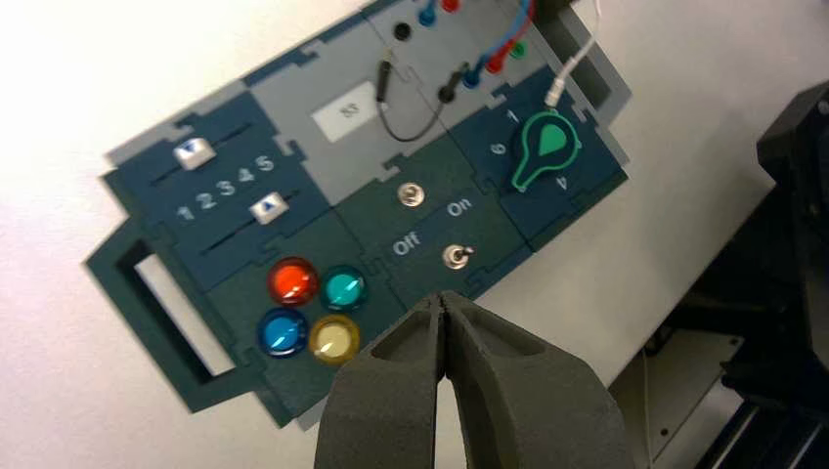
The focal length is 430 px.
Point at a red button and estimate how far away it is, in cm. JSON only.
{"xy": [291, 276], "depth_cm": 26.8}
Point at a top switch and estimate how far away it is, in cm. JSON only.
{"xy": [194, 151], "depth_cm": 27.4}
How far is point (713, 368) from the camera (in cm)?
52.8
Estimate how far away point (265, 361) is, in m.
0.270
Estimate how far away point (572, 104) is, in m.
0.323
